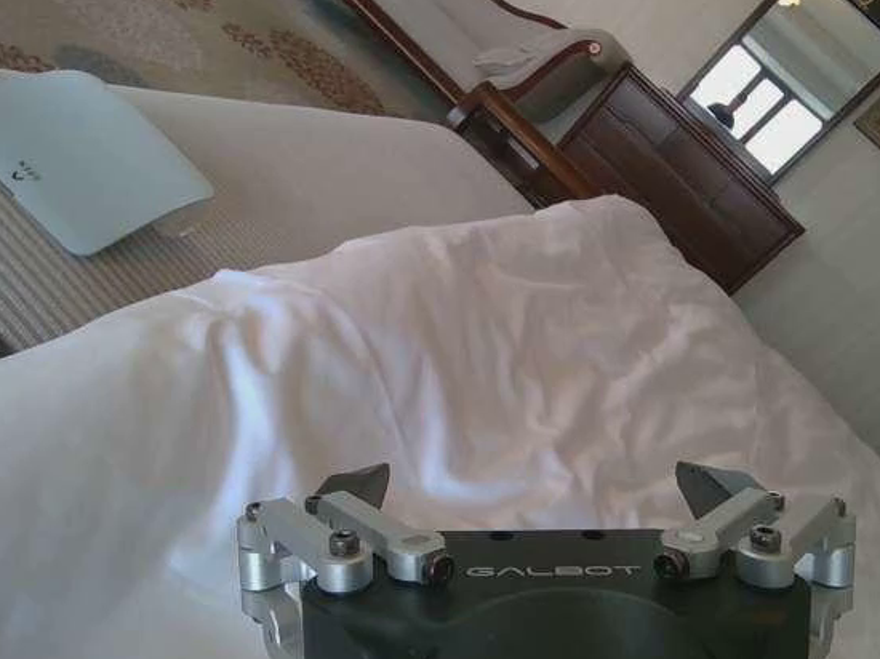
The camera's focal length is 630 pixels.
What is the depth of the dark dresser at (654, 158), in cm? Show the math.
Physical size: about 113.7 cm
Endpoints: (592, 105), (770, 258)
Size in the image = sqrt((770 - 592)^2 + (258 - 105)^2) = 235 px
Depth = focal length * physical size / size in the image = 630 * 113.7 / 235 = 304.8 cm
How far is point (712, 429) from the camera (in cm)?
82.4
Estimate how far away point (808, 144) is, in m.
3.225
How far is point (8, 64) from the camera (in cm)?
139.7
